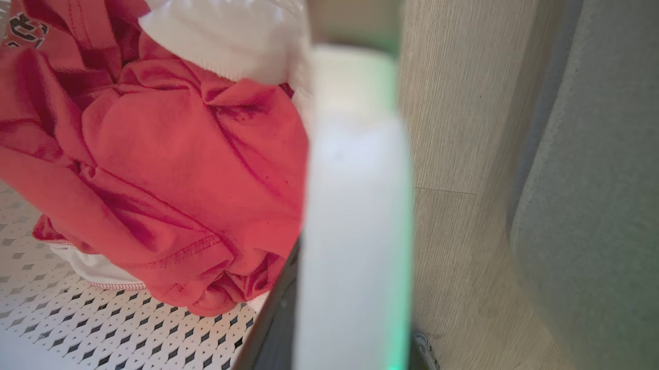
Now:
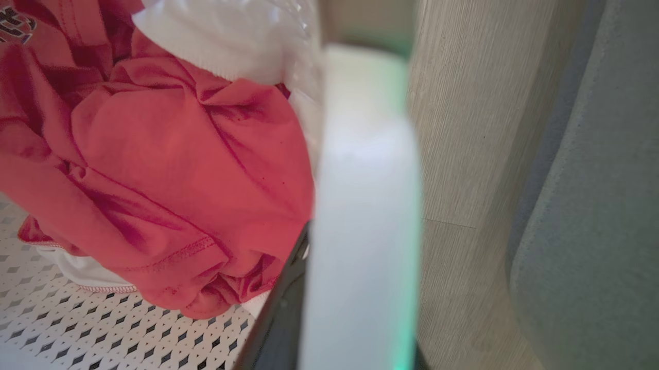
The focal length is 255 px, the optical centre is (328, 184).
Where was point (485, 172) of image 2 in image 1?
[484, 134]
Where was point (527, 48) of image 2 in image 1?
out of view
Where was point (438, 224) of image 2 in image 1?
[437, 193]
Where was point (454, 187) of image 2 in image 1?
[452, 153]
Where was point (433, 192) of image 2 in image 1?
[429, 160]
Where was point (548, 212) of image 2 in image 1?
[544, 167]
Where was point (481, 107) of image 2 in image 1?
[475, 64]
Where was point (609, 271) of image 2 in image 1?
[610, 225]
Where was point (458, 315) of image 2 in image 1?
[463, 283]
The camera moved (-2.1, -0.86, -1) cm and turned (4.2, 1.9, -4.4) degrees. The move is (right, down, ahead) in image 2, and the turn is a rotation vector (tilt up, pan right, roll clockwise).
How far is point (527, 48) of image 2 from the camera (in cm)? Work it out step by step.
In image 1: out of view, so can't triangulate
Depth: about 30.4 cm
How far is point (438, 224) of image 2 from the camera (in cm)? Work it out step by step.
In image 1: (437, 193)
Lens distortion: small
Without the rotation = (437, 193) rotated by (-4.2, -1.9, 4.4) degrees = (426, 220)
Parallax in x = 426 - 438 = -12 px
Pixels from centre = 426 - 328 = 98 px
Depth = (focal length * move right - pixels from centre * move ahead) / parallax = (255 * (-2.1) - 98 * (-1)) / (-12) = (-535.5 - (-98)) / (-12) = -437.5 / (-12) = 36.5 cm
